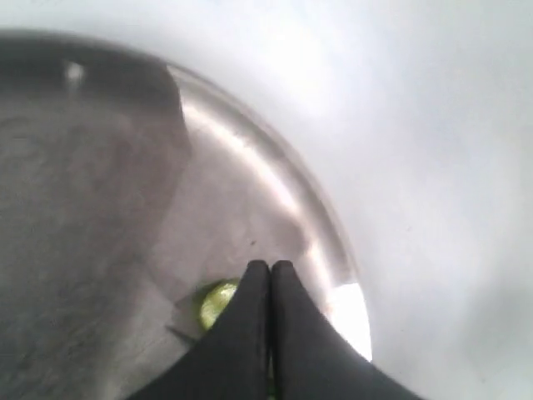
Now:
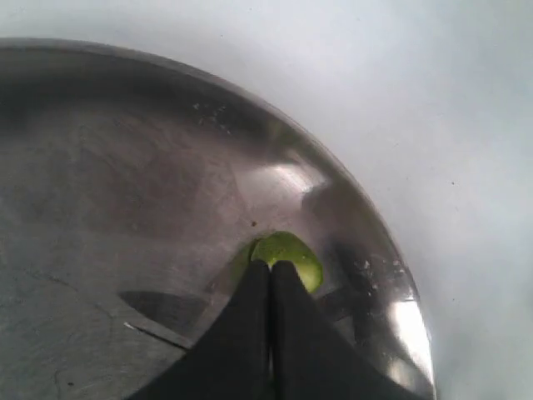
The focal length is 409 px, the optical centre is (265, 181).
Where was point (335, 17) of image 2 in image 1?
[328, 85]
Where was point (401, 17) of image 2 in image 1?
[378, 91]
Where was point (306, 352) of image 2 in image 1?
on the gripper
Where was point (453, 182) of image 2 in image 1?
[411, 231]
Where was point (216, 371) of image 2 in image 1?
on the gripper
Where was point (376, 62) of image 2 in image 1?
[358, 126]
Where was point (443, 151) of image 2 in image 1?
[405, 204]
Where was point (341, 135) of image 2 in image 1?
[327, 182]
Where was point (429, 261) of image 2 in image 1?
[390, 295]
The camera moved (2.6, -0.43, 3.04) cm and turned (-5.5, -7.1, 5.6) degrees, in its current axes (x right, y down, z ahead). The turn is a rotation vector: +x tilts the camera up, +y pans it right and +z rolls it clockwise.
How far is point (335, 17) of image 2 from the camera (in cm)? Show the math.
In image 1: (328, 85)
Lens distortion: small
With the camera's turn undone = (328, 85) rotated by (5.5, 7.1, -5.6) degrees = (371, 31)
Parallax in x = 371 − 335 = 36 px
Pixels from centre = 371 − 265 = 106 px
Depth = (focal length × move right − pixels from centre × move ahead) ÷ parallax = (409 × 2.6 − 106 × 3.04) ÷ 36 = (1063.4 − 322.24) ÷ 36 = 741.16 ÷ 36 = 20.6 cm
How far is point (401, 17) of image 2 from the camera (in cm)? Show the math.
In image 1: (378, 91)
Lens distortion: small
With the camera's turn undone = (378, 91) rotated by (5.5, 7.1, -5.6) degrees = (427, 30)
Parallax in x = 427 − 401 = 26 px
Pixels from centre = 427 − 265 = 162 px
Depth = (focal length × move right − pixels from centre × move ahead) ÷ parallax = (409 × 2.6 − 162 × 3.04) ÷ 26 = (1063.4 − 492.48) ÷ 26 = 570.92 ÷ 26 = 22.0 cm
